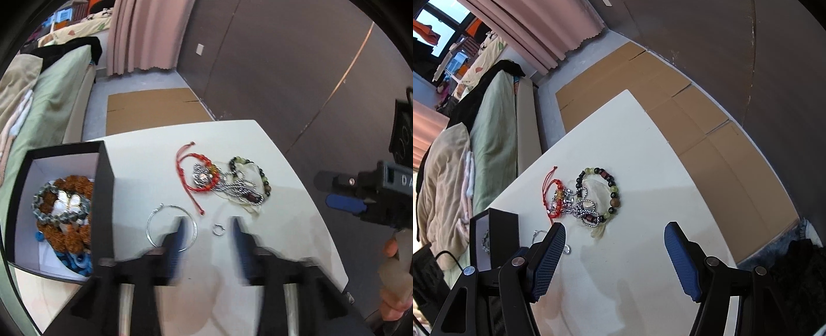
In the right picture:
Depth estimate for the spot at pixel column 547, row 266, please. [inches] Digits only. 3.0
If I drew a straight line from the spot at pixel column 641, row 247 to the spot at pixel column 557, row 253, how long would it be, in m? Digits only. 0.096
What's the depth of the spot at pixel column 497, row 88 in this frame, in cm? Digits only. 76.0
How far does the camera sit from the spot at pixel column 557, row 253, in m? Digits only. 0.093
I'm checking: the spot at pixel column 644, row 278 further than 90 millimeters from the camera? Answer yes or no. Yes
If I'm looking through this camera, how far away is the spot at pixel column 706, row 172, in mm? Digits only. 566
